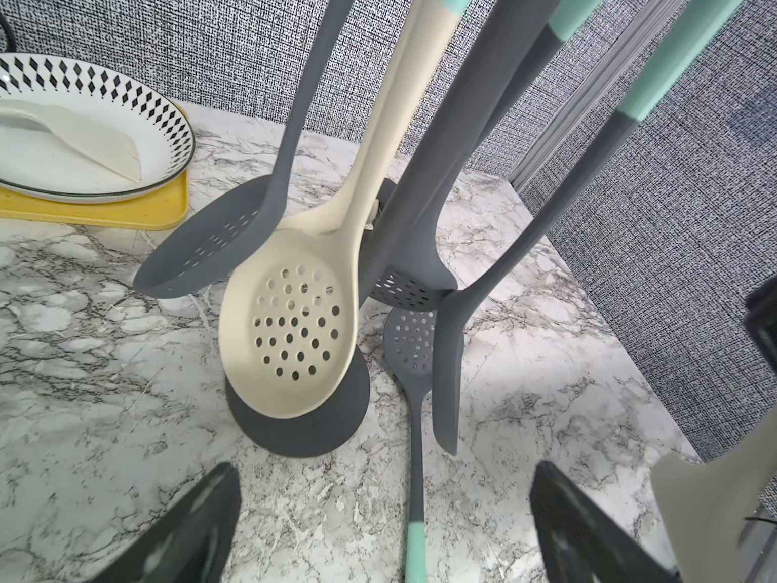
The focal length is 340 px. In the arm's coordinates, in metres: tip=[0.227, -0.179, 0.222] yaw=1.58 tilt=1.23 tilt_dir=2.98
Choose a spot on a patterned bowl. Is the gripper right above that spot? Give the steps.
Patterned bowl: at (8, 151)
Going straight down, the gripper lands at: (246, 553)
Offset right in the image ≈ -0.276 m
Offset up in the image ≈ 0.260 m
Image right, in the arm's axes = (cos(yaw), sin(yaw)) = (cos(1.58), sin(1.58)) = (-0.009, 1.000)
Image up, in the arm's axes = (-sin(yaw), cos(yaw)) = (-1.000, -0.009)
Move = offset right × image right + offset up × image up = -0.276 × (-0.009, 1.000) + 0.260 × (-1.000, -0.009) = (-0.258, -0.278) m
Goal = tip + move = (0.227, -0.179) + (-0.258, -0.278) = (-0.031, -0.457) m
Length of the move = √((-0.258)² + (-0.278)²) = 0.379 m
Lined up (within 0.02 m)? 0.379 ≥ 0.02, so no
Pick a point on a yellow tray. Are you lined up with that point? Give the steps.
Yellow tray: at (153, 212)
Going straight down, the gripper lands at: (246, 553)
Offset right in the image ≈ -0.160 m
Offset up in the image ≈ 0.257 m
Image right, in the arm's axes = (cos(yaw), sin(yaw)) = (cos(1.58), sin(1.58)) = (-0.009, 1.000)
Image up, in the arm's axes = (-sin(yaw), cos(yaw)) = (-1.000, -0.009)
Move = offset right × image right + offset up × image up = -0.160 × (-0.009, 1.000) + 0.257 × (-1.000, -0.009) = (-0.256, -0.162) m
Goal = tip + move = (0.227, -0.179) + (-0.256, -0.162) = (-0.029, -0.341) m
Length of the move = √((-0.256)² + (-0.162)²) = 0.303 m
Lined up (within 0.02 m)? 0.303 ≥ 0.02, so no
